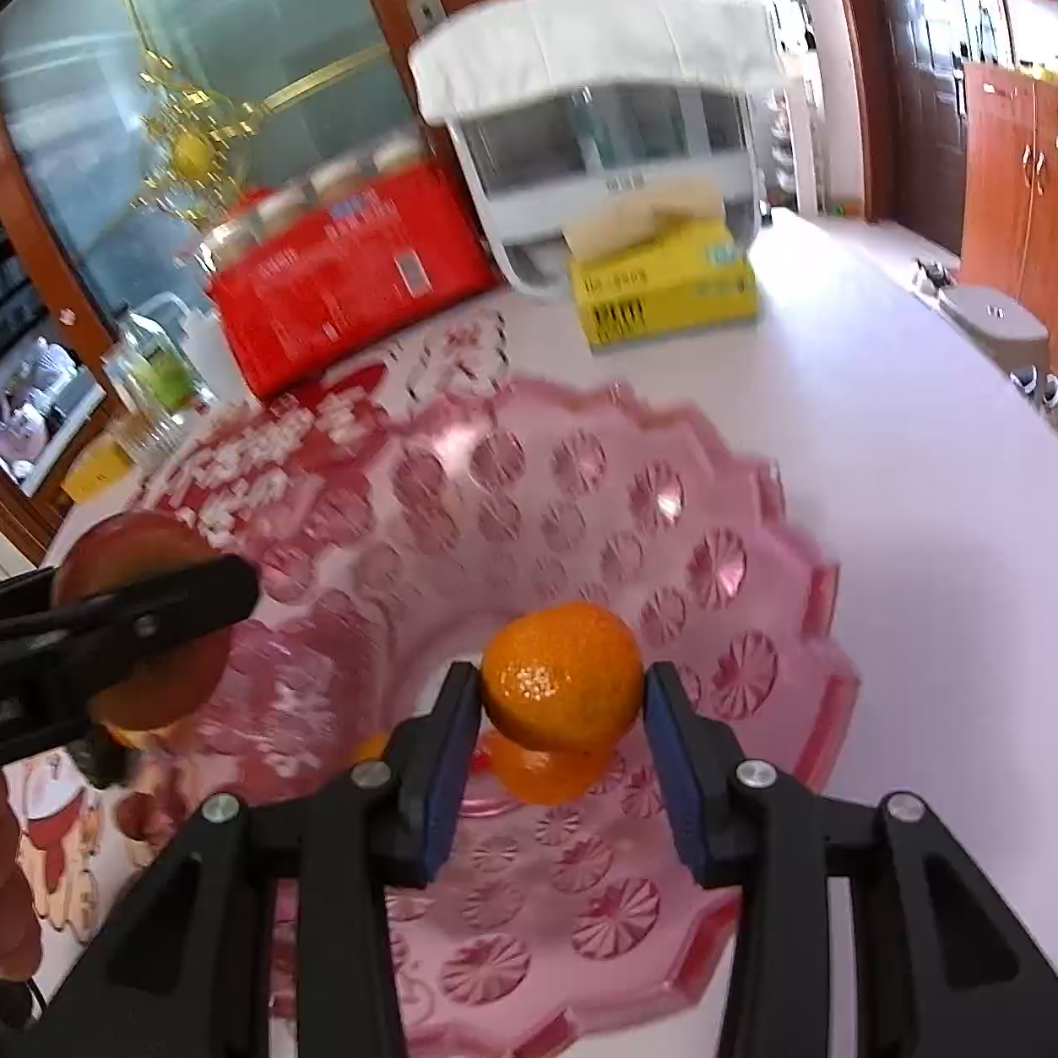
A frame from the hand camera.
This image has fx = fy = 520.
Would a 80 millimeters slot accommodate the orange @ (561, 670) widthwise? Yes.
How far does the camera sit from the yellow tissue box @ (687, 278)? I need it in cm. I'd estimate 32.1 centimeters.
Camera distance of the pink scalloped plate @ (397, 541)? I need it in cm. 25.6 centimeters or so.
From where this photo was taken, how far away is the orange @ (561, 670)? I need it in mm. Maybe 99 millimeters.
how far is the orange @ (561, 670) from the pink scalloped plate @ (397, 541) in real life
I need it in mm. Around 179 millimeters.
